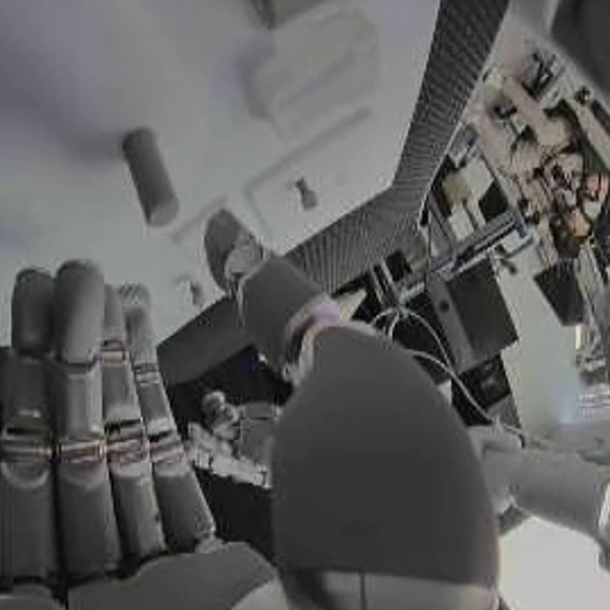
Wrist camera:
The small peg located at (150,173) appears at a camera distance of 11.5 centimeters.
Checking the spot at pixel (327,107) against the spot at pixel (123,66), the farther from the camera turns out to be the spot at pixel (327,107).
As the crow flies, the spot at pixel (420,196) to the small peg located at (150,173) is 47.1 centimeters.
